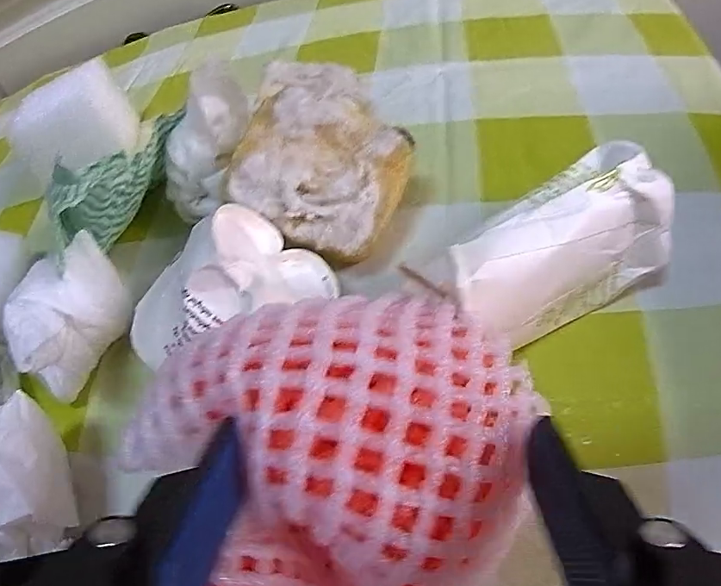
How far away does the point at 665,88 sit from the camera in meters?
0.235

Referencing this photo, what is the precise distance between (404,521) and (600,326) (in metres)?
0.110

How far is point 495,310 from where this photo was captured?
0.449 ft

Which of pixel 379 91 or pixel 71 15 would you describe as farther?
pixel 71 15

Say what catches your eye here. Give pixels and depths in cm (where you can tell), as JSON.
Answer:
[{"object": "pink foam fruit net", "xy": [376, 418]}, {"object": "yellow sponge", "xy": [317, 168], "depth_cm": 19.0}, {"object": "white wrapper", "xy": [567, 245], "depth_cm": 14.1}]

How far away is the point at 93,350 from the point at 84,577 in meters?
0.156

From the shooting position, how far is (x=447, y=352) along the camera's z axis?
0.119 meters

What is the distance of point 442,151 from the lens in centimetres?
24.1

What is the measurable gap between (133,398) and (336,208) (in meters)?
0.115

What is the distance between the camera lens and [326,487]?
0.337 ft

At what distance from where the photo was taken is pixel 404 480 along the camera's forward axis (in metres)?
0.104

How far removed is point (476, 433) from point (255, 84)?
0.283 meters

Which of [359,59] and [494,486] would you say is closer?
[494,486]

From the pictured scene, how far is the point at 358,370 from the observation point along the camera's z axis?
0.375 ft

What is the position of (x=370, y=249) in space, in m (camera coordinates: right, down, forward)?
(0.004, -0.016, 0.199)

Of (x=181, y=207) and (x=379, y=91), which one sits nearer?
(x=181, y=207)

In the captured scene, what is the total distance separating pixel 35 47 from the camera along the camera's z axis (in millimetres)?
463

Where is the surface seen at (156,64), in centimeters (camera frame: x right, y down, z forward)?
(-17.1, -18.9, 38.9)
